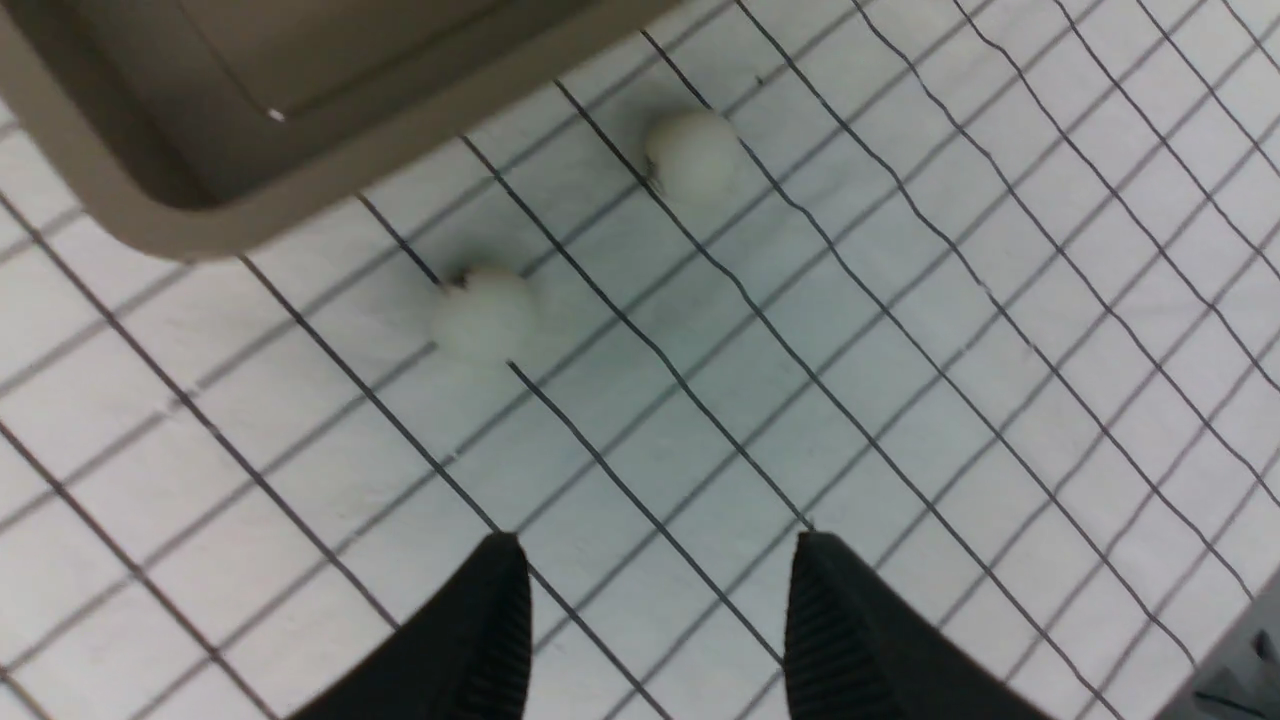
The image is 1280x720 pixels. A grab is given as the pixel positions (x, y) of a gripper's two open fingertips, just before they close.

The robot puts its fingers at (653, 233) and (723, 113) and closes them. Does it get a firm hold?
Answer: Yes

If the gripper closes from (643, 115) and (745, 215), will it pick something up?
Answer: No

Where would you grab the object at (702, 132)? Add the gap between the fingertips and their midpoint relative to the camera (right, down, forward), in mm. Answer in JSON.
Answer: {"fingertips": [[650, 246], [718, 94]], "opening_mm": 78, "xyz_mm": [17, -86, 383]}

